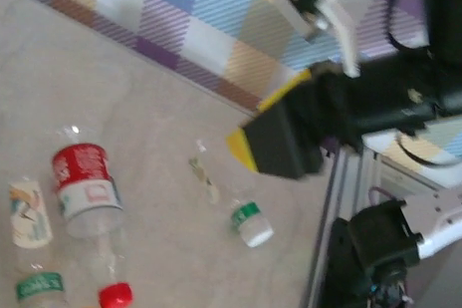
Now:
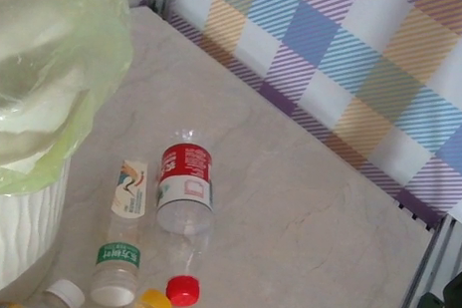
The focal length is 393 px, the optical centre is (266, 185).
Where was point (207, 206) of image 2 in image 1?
[116, 207]
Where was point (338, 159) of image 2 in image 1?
[233, 109]
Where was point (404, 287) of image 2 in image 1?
[316, 219]
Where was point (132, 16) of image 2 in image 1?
out of view
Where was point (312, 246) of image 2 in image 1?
[227, 207]
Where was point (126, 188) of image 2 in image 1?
[24, 215]
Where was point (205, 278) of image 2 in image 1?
[133, 272]
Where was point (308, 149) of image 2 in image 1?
[201, 105]
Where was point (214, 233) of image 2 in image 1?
[130, 224]
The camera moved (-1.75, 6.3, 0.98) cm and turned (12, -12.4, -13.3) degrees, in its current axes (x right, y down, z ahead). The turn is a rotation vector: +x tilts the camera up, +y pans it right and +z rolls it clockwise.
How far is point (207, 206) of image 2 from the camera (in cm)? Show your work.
Same point in image 1: (116, 207)
Lens distortion: small
Without the rotation = (116, 207) rotated by (-12, 12.4, 13.3) degrees = (194, 263)
Parallax in y = 263 - 206 = 57 px
Pixels from centre = 263 - 185 = 78 px
Depth = (focal length * move down - pixels from centre * move ahead) / parallax = (393 * 6.3 - 78 * 0.98) / 57 = (2475.9 - 76.44) / 57 = 2399.46 / 57 = 42.1 cm
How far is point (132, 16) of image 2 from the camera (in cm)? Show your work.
Same point in image 1: out of view, so can't triangulate
Estimated depth ≈ 74.7 cm
